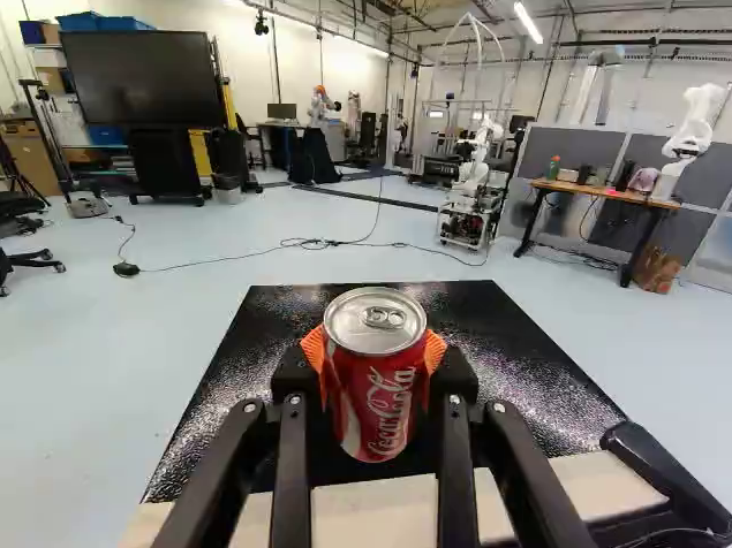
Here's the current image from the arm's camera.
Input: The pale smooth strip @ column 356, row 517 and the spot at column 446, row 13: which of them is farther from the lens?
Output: Farther: the spot at column 446, row 13
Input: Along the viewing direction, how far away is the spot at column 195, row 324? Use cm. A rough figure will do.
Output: Around 164 cm.
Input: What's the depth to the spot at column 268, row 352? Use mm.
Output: Its depth is about 360 mm.
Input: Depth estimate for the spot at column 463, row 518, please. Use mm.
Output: Estimated at 78 mm.
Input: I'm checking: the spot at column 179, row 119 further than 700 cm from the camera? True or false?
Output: False
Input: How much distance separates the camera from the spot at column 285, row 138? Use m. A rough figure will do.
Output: About 6.27 m.
